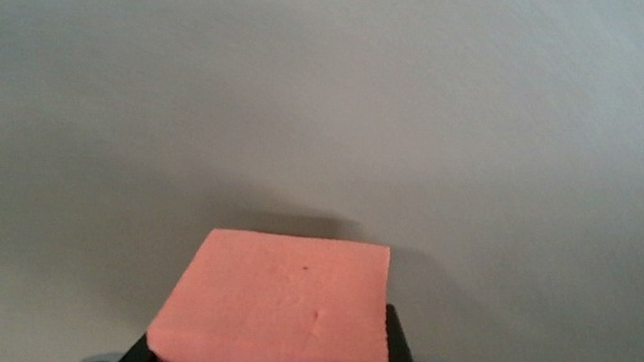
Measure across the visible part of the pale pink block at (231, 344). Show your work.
Actual size ≈ 5.7 cm
Endpoints: (149, 344), (385, 344)
Size in pixels = 385 - 149 = 236 px
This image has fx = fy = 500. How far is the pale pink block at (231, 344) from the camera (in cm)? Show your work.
Distance = focal length · actual size / size in pixels = 500 · 5.7 / 236 = 12.1 cm
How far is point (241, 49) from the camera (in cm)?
17.8
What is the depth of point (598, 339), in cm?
19.0
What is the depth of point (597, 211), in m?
0.177
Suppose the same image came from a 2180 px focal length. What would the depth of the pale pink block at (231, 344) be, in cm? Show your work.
Distance = focal length · actual size / size in pixels = 2180 · 5.7 / 236 = 52.7 cm
